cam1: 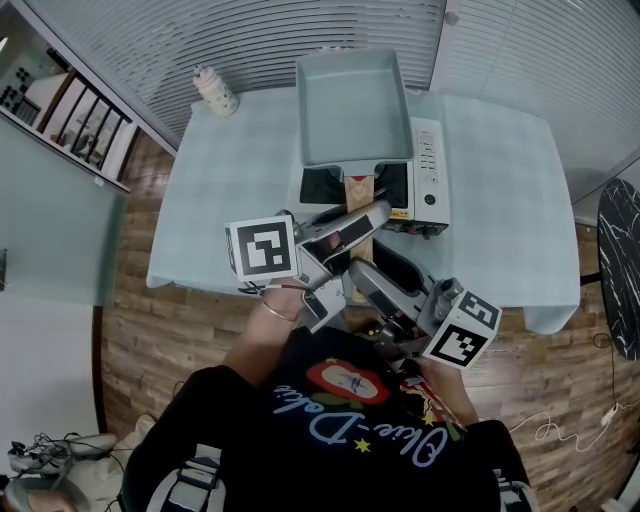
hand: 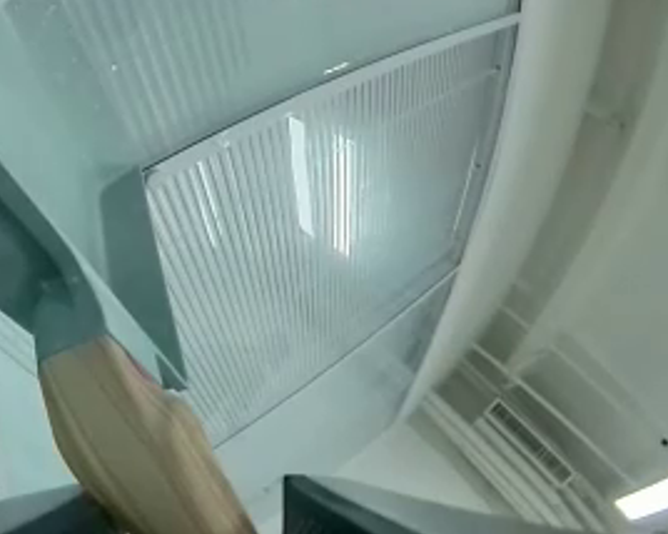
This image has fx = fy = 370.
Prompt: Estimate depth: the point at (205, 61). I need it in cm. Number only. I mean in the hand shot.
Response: 51.0

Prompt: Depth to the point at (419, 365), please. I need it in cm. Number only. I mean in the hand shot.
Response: 257.0

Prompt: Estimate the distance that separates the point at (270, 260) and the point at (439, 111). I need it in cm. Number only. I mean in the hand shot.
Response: 64.9

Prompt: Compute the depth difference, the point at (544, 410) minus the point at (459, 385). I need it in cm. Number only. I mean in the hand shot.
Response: -49.4

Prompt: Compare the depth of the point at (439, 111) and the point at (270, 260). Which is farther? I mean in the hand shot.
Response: point at (439, 111)

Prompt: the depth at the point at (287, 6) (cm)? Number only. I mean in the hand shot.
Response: 55.8

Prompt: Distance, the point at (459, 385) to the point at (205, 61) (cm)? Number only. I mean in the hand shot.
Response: 367.6

